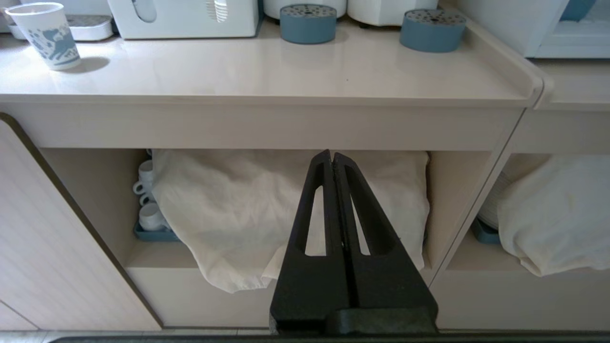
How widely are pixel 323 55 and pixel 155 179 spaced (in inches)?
20.67

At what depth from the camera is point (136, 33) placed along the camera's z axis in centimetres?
63.0

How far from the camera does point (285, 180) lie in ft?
2.44

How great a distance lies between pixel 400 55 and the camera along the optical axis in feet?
1.93

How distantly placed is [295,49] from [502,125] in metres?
0.39

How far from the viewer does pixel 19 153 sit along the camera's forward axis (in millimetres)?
530

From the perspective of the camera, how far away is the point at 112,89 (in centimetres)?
47.6

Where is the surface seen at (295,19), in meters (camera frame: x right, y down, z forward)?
(-0.020, -0.301, 0.605)

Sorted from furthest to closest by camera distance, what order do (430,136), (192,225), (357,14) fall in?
(192,225) → (357,14) → (430,136)

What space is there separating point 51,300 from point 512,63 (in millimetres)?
1246

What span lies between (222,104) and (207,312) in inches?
29.24

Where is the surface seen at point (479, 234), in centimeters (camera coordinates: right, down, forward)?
(48.2, 16.6, 86.1)

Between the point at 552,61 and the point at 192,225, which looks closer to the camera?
the point at 552,61

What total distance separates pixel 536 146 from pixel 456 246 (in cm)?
29.2

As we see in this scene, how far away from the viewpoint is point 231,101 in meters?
0.47

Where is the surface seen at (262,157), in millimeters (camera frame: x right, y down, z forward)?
(-107, -42, 781)

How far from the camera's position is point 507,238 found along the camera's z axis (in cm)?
80.2

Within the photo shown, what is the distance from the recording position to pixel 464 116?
0.49 meters

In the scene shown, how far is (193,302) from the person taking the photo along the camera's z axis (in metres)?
0.91

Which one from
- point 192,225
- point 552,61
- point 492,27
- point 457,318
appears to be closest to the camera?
point 552,61

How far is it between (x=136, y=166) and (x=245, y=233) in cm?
35.5

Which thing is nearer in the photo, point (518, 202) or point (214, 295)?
point (518, 202)

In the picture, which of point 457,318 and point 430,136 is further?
point 457,318
